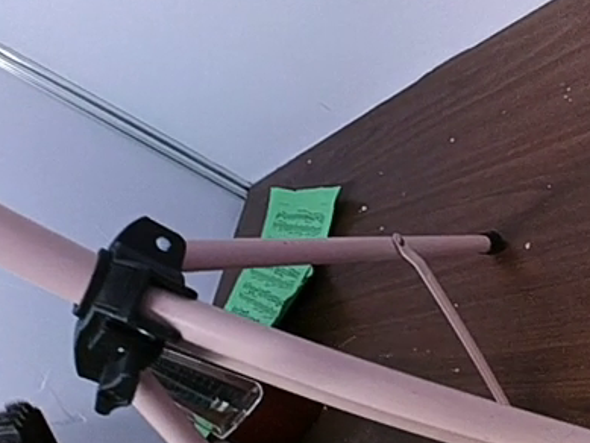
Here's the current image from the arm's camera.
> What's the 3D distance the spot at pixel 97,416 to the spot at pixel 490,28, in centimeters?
The Euclidean distance from the spot at pixel 97,416 to the spot at pixel 490,28 measures 79.6 cm.
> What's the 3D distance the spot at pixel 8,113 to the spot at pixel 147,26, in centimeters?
The Euclidean distance from the spot at pixel 8,113 to the spot at pixel 147,26 measures 31.7 cm.
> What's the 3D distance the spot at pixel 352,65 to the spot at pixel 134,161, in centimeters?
The Euclidean distance from the spot at pixel 352,65 to the spot at pixel 134,161 measures 45.9 cm.
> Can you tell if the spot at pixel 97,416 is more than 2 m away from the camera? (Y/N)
N
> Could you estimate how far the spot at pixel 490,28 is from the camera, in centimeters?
The spot at pixel 490,28 sits 53.9 cm from the camera.
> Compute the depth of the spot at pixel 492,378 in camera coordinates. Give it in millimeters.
From the viewpoint of this photo, the spot at pixel 492,378 is 341 mm away.
